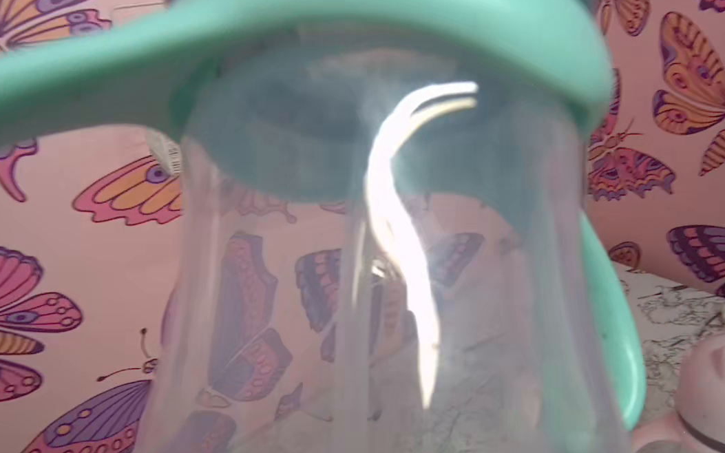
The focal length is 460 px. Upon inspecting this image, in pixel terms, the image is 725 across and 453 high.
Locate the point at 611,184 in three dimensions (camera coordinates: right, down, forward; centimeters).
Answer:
(44.6, -6.9, 80.5)

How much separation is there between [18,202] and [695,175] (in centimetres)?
86.3

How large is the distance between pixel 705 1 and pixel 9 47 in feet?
2.651

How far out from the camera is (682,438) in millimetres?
313

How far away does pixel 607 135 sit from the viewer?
789 millimetres

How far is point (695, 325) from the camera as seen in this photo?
1.984ft

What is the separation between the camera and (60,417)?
0.519 metres

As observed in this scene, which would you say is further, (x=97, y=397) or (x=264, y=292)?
(x=97, y=397)

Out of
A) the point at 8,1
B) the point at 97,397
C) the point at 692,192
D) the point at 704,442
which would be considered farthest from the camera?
the point at 692,192

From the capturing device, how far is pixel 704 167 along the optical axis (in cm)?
66.1

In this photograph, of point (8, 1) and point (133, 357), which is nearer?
point (8, 1)

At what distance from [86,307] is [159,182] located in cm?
14.7

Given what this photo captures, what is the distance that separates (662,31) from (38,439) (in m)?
0.937

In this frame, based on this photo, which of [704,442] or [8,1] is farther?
[8,1]

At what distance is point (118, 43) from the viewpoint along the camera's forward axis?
5.2cm

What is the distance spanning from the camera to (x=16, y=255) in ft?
1.555

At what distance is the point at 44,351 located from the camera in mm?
500

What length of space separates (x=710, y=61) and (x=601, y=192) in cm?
26.3

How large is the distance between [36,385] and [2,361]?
3.9 cm

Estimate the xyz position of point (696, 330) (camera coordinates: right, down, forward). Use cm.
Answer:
(45.4, 13.2, 59.6)

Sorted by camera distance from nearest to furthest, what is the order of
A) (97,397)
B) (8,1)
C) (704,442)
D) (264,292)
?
(264,292)
(704,442)
(8,1)
(97,397)

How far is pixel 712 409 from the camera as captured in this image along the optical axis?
28.9 cm

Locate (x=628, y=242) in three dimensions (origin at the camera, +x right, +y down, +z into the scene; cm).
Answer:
(48.0, 2.8, 80.3)
